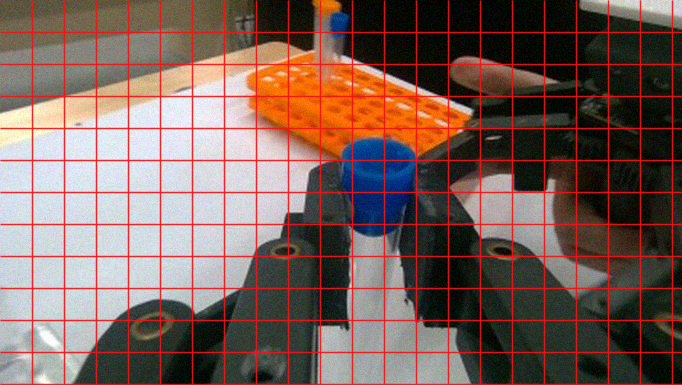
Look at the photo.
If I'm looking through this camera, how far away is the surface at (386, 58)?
about 122 cm
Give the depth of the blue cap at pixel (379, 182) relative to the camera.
about 9 cm
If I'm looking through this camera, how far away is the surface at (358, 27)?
about 124 cm
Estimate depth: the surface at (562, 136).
about 18 cm
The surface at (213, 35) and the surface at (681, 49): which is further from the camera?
the surface at (213, 35)
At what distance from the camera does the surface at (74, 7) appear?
about 126 cm
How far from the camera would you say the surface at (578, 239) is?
about 20 cm
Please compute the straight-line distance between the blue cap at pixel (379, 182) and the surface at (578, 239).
about 16 cm
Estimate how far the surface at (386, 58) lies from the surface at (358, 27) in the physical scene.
about 15 cm
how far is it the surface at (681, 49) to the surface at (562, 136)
about 5 cm
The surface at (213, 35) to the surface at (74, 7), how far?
about 62 cm
